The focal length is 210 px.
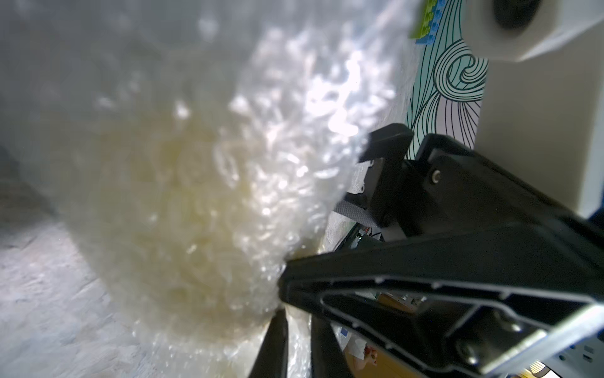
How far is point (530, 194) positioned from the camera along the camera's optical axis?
78mm

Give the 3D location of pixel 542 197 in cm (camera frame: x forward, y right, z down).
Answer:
(7.7, 8.9, 0.2)

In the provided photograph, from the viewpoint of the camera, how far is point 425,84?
19.93 inches

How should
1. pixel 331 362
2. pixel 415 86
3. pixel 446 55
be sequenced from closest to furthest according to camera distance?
pixel 331 362
pixel 446 55
pixel 415 86

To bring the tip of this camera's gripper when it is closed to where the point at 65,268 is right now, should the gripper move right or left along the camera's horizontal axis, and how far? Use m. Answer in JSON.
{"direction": "left", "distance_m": 0.099}

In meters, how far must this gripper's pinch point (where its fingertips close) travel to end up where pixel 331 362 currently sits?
0.033

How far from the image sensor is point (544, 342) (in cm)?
6.0

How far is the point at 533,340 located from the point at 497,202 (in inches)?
1.64

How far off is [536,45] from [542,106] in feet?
0.066

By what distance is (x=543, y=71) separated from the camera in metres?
0.066

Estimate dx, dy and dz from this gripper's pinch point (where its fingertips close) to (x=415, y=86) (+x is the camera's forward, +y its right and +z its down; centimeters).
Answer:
(42.1, 28.6, -29.3)

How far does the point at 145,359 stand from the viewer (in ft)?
0.441

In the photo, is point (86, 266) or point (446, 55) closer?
point (86, 266)

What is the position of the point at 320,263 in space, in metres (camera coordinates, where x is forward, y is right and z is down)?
(0.078, 0.008, 0.024)

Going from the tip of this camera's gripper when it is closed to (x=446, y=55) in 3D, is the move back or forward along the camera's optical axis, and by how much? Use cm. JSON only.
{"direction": "forward", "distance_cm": 36.8}

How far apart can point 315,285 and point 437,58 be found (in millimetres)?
589

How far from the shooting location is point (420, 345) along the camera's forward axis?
89 mm

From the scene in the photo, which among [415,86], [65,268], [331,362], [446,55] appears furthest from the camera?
[415,86]

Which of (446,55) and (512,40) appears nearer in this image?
(512,40)

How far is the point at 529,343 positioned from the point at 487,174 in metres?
0.057

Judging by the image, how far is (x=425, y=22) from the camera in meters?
0.328

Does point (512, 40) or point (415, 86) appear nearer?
point (512, 40)

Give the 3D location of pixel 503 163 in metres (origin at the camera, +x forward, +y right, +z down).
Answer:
(0.091, 0.089, -0.012)

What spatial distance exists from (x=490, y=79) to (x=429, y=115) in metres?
0.527

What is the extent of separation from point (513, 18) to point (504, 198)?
0.179 ft

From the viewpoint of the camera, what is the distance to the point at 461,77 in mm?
467

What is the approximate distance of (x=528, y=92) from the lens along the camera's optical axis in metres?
0.074
